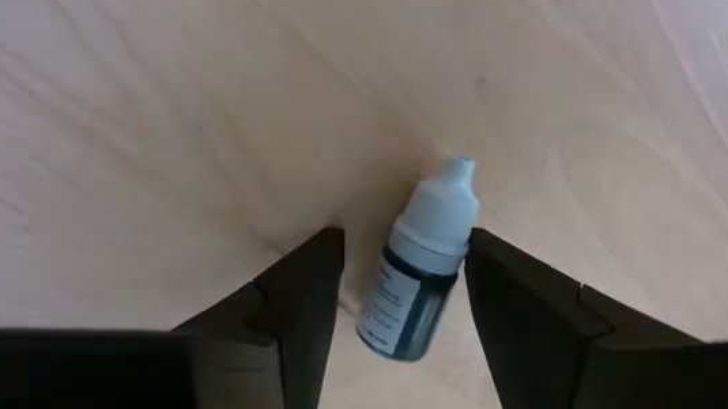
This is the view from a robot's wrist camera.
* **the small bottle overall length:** 47 mm
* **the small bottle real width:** 17 mm
